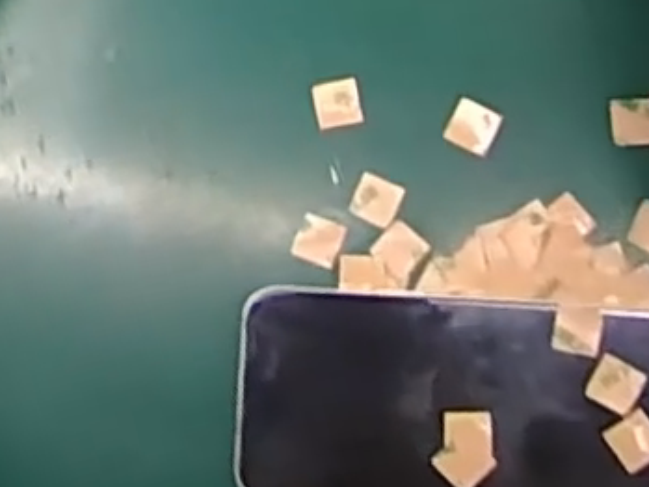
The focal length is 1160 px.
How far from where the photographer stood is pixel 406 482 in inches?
15.43

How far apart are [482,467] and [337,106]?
0.130 metres

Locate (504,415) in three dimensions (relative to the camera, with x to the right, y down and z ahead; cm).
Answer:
(6.0, 5.7, 39.5)

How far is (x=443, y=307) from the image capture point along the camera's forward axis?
392mm

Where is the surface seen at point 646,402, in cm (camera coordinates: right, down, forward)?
(10.6, 5.2, 39.4)

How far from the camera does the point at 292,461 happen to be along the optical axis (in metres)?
0.391

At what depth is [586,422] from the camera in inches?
15.50

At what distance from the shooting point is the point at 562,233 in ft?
1.316

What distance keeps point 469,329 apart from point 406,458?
0.047 m

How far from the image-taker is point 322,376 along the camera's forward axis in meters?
0.392

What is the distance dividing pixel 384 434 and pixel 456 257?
6.5 centimetres

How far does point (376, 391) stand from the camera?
39.2 cm

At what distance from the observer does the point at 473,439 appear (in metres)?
0.391

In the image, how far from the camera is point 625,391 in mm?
393

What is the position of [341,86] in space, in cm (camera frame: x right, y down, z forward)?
(0.6, -5.5, 40.4)

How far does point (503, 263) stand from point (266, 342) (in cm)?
8.5

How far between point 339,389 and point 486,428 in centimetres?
5.0

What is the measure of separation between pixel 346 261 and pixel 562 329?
2.96 inches
